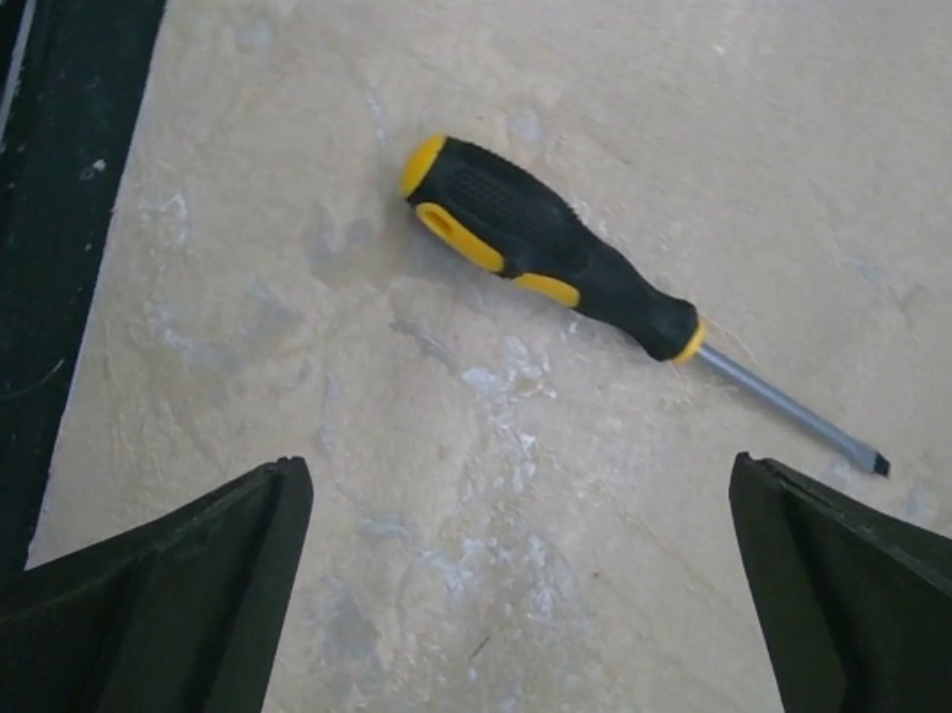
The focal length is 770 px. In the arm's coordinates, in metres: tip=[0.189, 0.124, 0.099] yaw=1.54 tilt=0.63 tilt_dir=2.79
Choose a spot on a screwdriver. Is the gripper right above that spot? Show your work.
Screwdriver: at (497, 215)
Going straight down, the gripper lands at: (447, 370)
Error right in the image ≈ 0.010 m
Error up in the image ≈ 0.048 m
Image right, in the arm's axes = (cos(yaw), sin(yaw)) = (cos(1.54), sin(1.54)) = (0.031, 1.000)
Image up, in the arm's axes = (-sin(yaw), cos(yaw)) = (-1.000, 0.031)
Move = error right × image right + error up × image up = 0.010 × (0.031, 1.000) + 0.048 × (-1.000, 0.031) = (-0.048, 0.011) m
Goal = tip + move = (0.189, 0.124) + (-0.048, 0.011) = (0.141, 0.135) m
Distance to move = √((-0.048)² + 0.011²) = 0.049 m
Lined up (within 0.02 m)? 0.049 ≥ 0.02, so no
